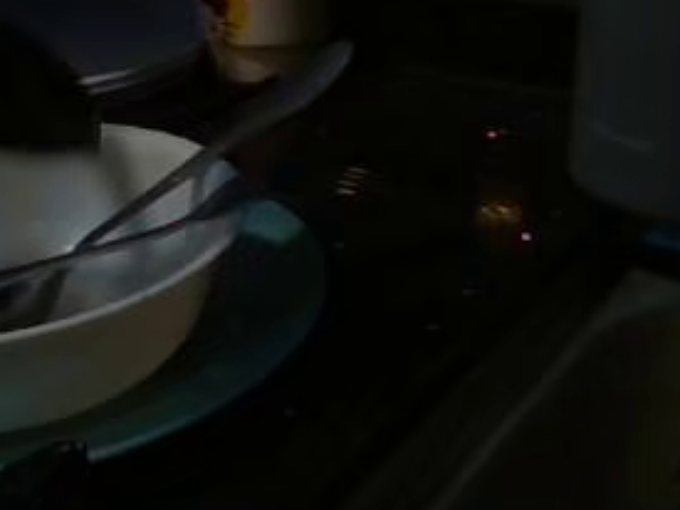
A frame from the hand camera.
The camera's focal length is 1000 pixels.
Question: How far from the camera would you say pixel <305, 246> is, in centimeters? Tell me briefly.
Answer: From the viewpoint of this photo, pixel <305, 246> is 34.8 centimeters away.

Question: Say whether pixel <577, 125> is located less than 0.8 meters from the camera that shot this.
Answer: Yes

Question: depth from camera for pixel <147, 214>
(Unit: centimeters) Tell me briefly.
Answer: Pixel <147, 214> has a depth from the camera of 32.1 centimeters.

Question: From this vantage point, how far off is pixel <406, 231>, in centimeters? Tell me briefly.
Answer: The distance between the lens and pixel <406, 231> is 40.9 centimeters.

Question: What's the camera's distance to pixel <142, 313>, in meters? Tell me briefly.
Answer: The z-distance from the camera to pixel <142, 313> is 0.260 meters.

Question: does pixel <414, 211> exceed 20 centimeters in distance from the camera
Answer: Yes

